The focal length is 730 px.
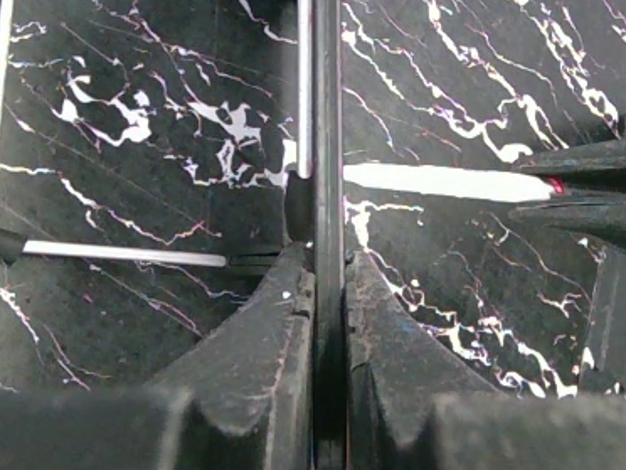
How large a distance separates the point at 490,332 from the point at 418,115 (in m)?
0.133

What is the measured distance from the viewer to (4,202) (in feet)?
0.925

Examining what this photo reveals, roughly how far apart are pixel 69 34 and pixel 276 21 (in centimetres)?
11.2

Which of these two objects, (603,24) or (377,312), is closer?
(377,312)

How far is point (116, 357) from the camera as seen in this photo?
0.296 metres

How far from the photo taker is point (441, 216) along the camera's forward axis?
419 millimetres

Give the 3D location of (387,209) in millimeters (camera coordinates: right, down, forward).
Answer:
(41, -14, 397)

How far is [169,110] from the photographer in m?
0.330

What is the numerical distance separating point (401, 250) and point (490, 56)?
169 mm

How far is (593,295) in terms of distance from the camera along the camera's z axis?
19.28 inches

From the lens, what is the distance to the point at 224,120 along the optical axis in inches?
13.67

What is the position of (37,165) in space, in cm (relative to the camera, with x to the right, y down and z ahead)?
(-10.9, -2.8, 29.2)

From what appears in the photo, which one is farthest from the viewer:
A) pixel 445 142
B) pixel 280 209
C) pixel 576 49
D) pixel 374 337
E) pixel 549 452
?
pixel 576 49

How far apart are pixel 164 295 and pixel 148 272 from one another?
12mm

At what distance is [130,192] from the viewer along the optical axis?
0.312 m

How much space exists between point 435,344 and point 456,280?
1.085 ft

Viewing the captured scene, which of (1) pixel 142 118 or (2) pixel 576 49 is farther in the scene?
(2) pixel 576 49

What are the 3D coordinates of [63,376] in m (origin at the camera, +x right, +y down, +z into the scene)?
(-0.094, 0.053, 0.283)

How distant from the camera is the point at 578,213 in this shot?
0.780 feet

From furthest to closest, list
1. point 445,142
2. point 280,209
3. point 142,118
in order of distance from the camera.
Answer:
point 445,142 > point 280,209 > point 142,118

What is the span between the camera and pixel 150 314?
0.307 metres

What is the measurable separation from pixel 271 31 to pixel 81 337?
0.181m

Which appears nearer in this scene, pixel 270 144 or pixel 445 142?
pixel 270 144
